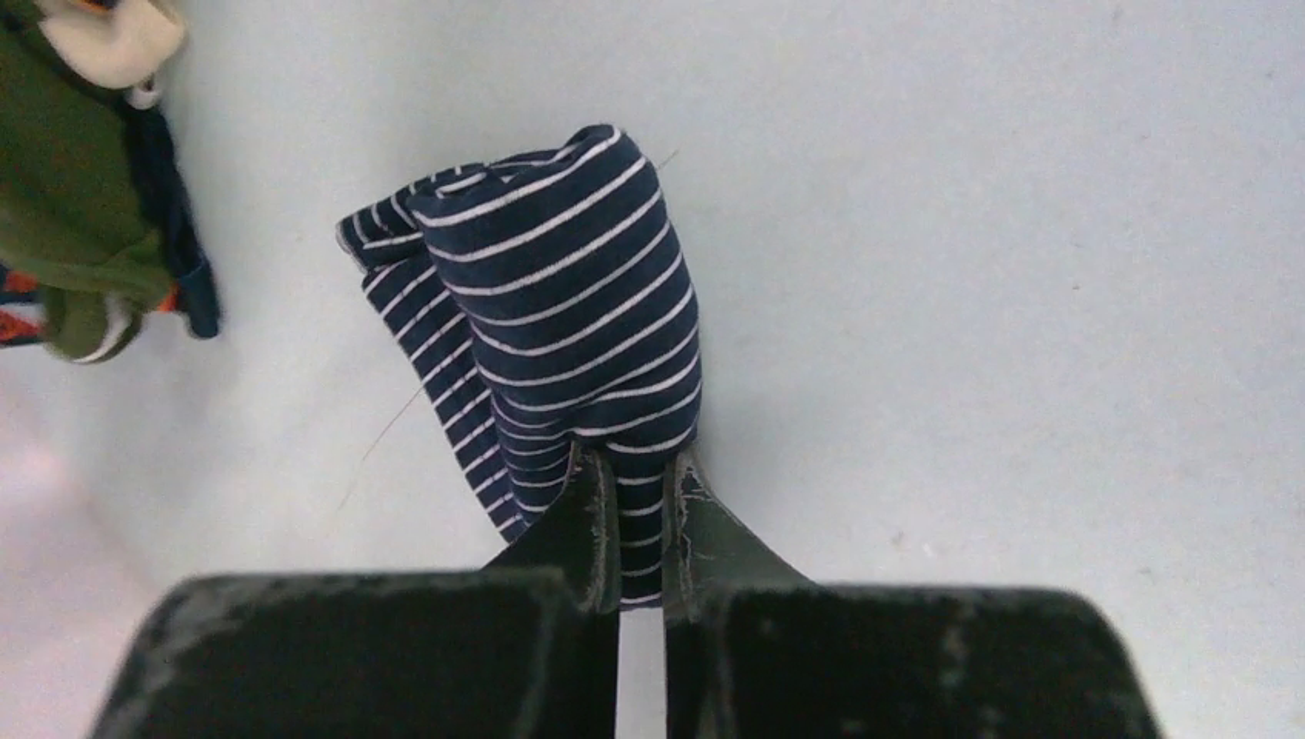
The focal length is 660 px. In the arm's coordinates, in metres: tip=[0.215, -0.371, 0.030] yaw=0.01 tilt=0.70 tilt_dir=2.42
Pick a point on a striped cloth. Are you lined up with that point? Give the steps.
Striped cloth: pixel (528, 285)
Where the gripper would land, going straight down: (686, 424)
Gap right in the image ≈ -0.011 m
Gap up in the image ≈ 0.044 m
Image right, in the arm's axes = (cos(yaw), sin(yaw)) = (cos(0.01), sin(0.01)) = (1.000, 0.010)
Image up, in the arm's axes = (-sin(yaw), cos(yaw)) = (-0.010, 1.000)
Move = gap right · image right + gap up · image up = -0.011 · (1.000, 0.010) + 0.044 · (-0.010, 1.000) = (-0.011, 0.044) m
Target = tip + move = (0.215, -0.371) + (-0.011, 0.044) = (0.204, -0.327) m
Length of the move = √((-0.011)² + 0.044²) = 0.045 m
Lined up (within 0.02 m)? 0.045 ≥ 0.02, so no
